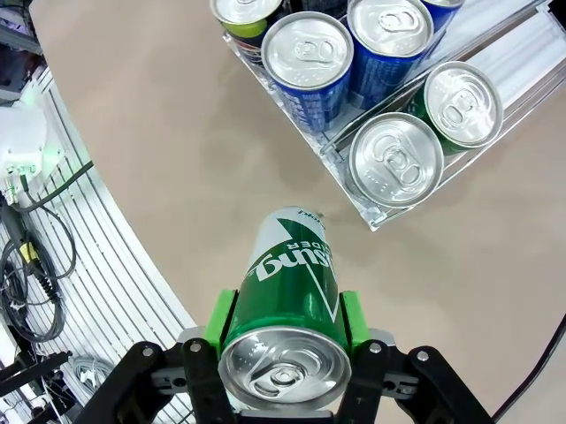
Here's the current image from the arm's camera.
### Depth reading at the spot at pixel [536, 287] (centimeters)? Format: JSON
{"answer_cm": 28}

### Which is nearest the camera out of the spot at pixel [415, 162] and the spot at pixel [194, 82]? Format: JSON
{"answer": "spot at pixel [415, 162]"}

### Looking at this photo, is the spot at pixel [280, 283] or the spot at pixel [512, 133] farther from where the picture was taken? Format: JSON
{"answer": "spot at pixel [512, 133]"}

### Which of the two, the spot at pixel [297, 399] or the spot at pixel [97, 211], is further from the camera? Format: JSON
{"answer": "spot at pixel [97, 211]"}

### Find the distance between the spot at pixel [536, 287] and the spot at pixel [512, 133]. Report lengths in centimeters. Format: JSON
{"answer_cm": 18}

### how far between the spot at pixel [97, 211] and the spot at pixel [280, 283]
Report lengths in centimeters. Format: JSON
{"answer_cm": 51}

